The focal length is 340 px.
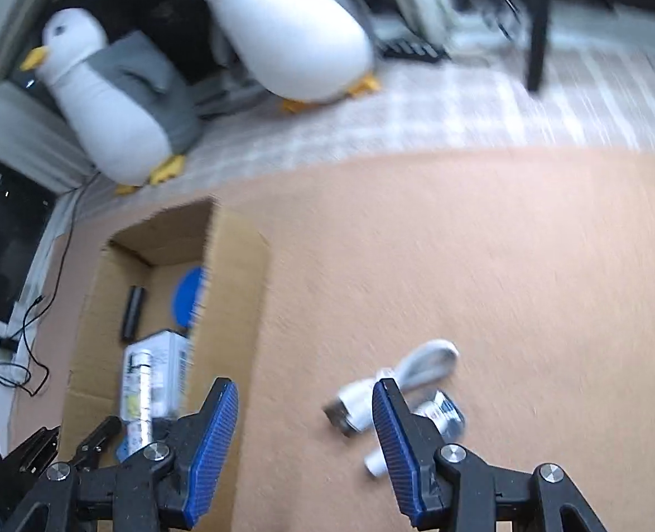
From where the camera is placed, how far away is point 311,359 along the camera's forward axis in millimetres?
210

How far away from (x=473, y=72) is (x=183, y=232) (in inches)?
11.31

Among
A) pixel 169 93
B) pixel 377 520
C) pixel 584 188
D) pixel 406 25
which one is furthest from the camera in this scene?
pixel 169 93

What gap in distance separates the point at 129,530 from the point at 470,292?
0.188m

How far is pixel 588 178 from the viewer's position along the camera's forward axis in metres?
0.173

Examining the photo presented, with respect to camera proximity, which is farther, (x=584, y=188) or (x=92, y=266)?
(x=92, y=266)

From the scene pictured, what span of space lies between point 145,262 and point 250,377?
0.598 feet

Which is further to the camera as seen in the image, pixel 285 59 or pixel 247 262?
pixel 285 59

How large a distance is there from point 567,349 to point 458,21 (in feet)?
1.040

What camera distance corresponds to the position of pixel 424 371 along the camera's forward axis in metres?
0.169

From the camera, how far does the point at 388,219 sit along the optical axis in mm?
228

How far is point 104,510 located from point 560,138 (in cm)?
30.1

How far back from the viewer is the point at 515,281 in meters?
0.174

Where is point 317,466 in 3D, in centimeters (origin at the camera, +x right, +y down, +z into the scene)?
(-0.4, 11.7, 17.8)

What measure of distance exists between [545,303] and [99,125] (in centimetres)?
46.6

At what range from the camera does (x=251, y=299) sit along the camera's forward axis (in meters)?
0.226

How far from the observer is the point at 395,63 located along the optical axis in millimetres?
300

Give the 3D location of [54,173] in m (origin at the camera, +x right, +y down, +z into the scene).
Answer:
(-0.578, -0.217, 0.550)

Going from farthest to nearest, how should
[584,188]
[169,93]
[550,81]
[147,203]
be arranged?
1. [147,203]
2. [169,93]
3. [550,81]
4. [584,188]

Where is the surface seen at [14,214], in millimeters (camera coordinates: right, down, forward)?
(-658, -132, 500)

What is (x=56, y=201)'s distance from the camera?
594 mm

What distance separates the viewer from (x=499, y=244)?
187 millimetres

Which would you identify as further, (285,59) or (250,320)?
(285,59)
